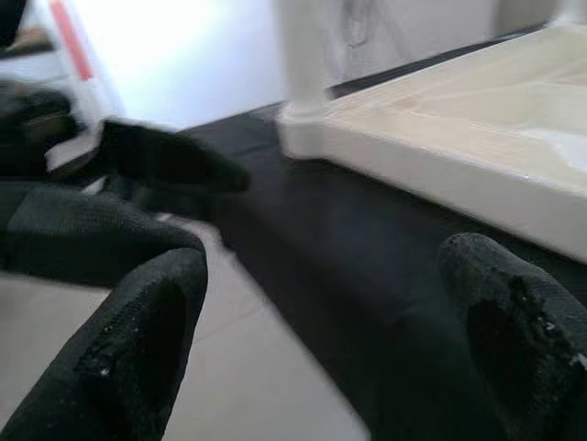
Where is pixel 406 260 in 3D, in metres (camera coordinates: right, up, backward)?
(0.069, -0.026, -0.234)

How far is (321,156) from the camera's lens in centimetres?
38.9

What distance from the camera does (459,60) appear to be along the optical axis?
48.0 cm

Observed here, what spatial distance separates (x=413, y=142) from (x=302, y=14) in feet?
0.518

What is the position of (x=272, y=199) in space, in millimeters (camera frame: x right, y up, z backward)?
(-22, 17, -334)

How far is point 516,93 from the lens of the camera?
1.219ft

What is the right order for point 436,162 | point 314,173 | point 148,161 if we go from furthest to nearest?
point 314,173, point 436,162, point 148,161

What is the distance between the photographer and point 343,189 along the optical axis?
0.327 m

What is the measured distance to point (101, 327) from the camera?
0.064 m

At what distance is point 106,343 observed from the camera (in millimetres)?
61

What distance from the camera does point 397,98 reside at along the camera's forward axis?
0.378 m

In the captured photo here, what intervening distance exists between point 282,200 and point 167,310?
0.257 meters

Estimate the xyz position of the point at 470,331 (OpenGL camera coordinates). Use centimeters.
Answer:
(3.9, -2.5, -8.4)

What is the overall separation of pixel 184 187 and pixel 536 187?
188mm

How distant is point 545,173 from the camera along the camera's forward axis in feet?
0.680

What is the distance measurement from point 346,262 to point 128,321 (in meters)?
0.191

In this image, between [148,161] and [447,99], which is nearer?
[148,161]

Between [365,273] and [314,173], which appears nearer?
[365,273]

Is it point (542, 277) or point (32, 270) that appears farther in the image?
point (32, 270)

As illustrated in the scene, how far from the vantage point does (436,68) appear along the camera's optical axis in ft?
1.507

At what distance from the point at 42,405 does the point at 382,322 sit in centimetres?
18.3

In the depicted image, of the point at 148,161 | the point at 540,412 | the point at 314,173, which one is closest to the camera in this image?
the point at 540,412

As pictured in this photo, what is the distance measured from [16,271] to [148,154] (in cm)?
7.8
